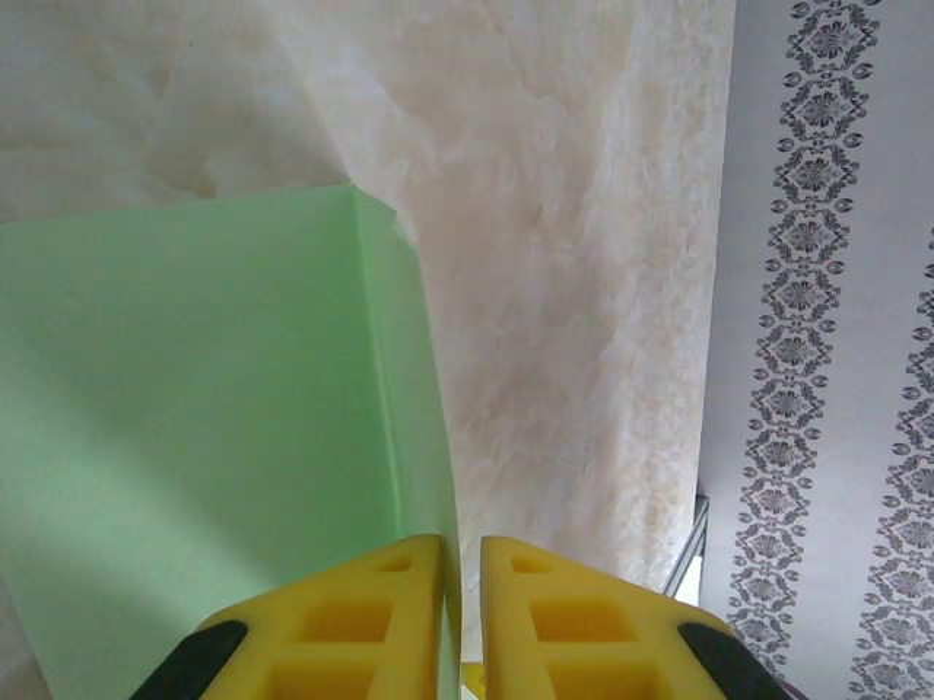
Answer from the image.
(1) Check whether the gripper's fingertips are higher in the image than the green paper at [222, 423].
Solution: no
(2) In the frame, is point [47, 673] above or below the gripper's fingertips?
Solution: below
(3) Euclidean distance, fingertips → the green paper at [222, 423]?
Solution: 65 millimetres
